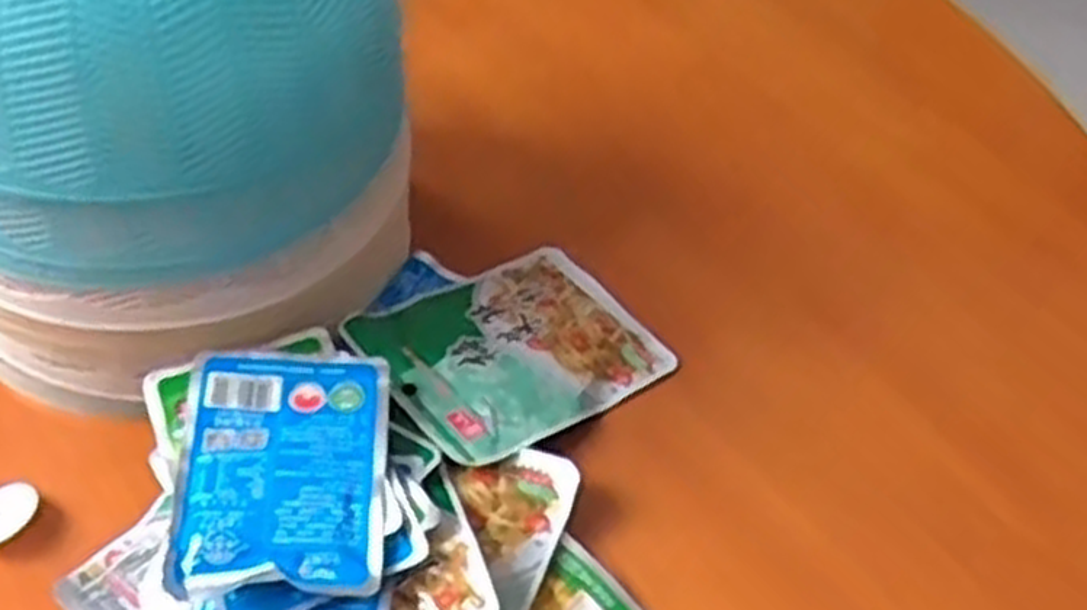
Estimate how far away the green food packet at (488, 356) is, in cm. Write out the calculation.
Edge pixels: (340, 328), (677, 366)
Real size ≈ 17.7 cm
Size in pixels = √((677 - 340)² + (366 - 328)²) = 339 px
Focal length ≈ 1130 px
Depth = focal length · real size / size in pixels = 1130 · 17.7 / 339 = 59.0 cm
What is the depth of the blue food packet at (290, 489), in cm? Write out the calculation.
Edge pixels: (301, 355), (301, 591)
Real size ≈ 10.3 cm
Size in pixels = 591 - 355 = 236 px
Depth = focal length · real size / size in pixels = 1130 · 10.3 / 236 = 49.3 cm
